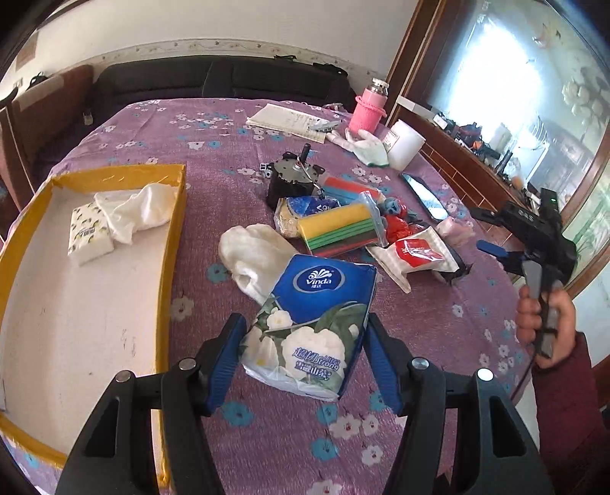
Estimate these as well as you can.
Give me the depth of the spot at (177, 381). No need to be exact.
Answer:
63 millimetres
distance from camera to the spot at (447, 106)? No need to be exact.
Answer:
1118 millimetres
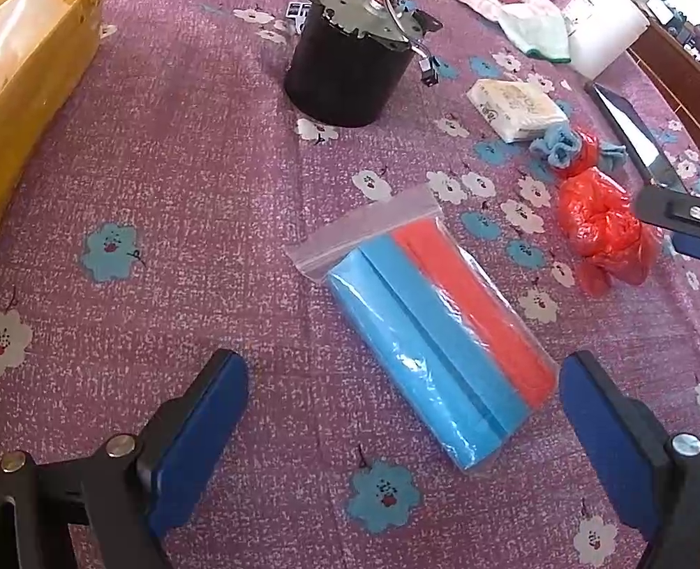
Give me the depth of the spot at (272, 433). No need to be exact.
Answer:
120 millimetres
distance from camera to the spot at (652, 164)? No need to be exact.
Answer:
317 millimetres
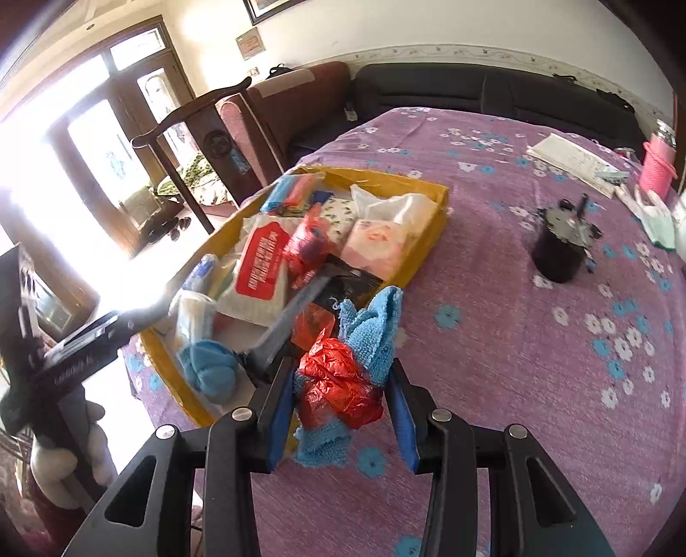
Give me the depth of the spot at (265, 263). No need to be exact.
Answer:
244 millimetres
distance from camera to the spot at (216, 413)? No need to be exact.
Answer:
191 millimetres
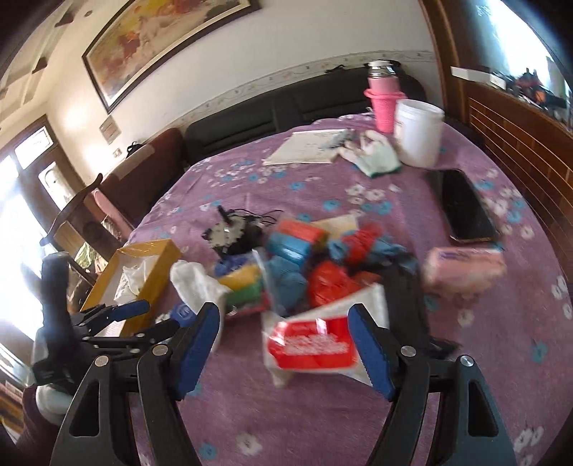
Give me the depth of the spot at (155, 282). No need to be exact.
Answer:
308 millimetres
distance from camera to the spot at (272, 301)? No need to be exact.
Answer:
201 millimetres
